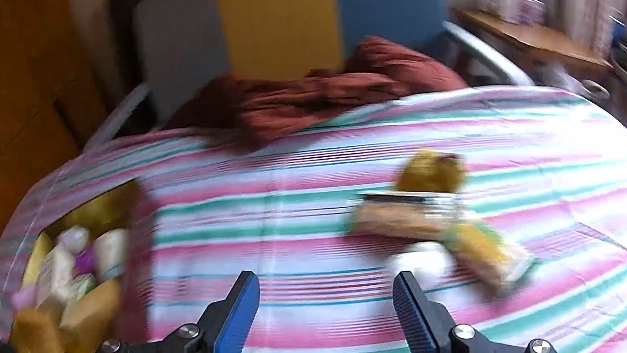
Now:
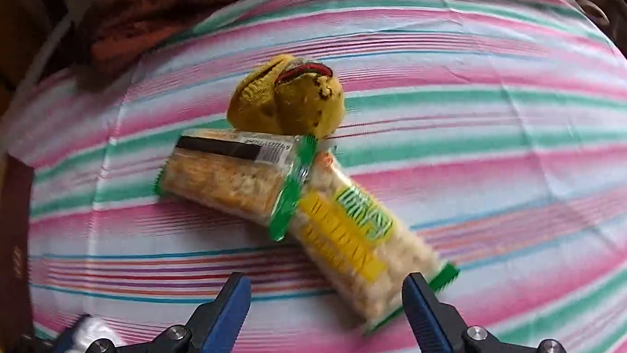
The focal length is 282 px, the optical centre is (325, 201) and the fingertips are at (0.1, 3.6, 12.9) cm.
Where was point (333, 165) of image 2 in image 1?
[469, 210]
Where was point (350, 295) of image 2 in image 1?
[490, 280]
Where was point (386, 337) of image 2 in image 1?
[511, 304]
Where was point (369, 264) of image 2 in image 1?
[499, 258]
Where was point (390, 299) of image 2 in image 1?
[513, 276]
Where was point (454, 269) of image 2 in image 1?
[537, 259]
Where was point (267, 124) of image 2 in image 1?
[429, 187]
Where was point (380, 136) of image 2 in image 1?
[478, 200]
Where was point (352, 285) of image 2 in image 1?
[492, 273]
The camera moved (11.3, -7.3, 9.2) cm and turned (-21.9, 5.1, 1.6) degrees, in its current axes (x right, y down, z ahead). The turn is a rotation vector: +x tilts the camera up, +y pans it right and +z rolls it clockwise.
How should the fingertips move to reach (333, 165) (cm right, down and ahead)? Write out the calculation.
In image 1: (469, 210)
Lens distortion: too large to triangulate
Depth by eye ≈ 15.9 cm
Right of the camera = (x − centre x) × depth ÷ focal length = (333 − 325) × 15.9 ÷ 282 = 0.5 cm
Down from the camera = (y − centre y) × depth ÷ focal length = (165 − 201) × 15.9 ÷ 282 = -2.0 cm
Offset = (right, down, depth) − fingertips = (0.5, -2.0, 15.9) − (0.1, 3.6, 12.9) = (0.4, -5.6, 3.0) cm
Would closing now pinch that exact spot? no
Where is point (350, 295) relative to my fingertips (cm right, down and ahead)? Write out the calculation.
In image 1: (490, 280)
Lens distortion: too large to triangulate
Depth by eye ≈ 14.1 cm
Right of the camera ≈ 1.3 cm
Down from the camera ≈ 4.9 cm
Offset = (right, down, depth) − fingertips = (1.3, 4.9, 14.1) − (0.1, 3.6, 12.9) = (1.2, 1.3, 1.2) cm
Would closing now pinch that exact spot? maybe
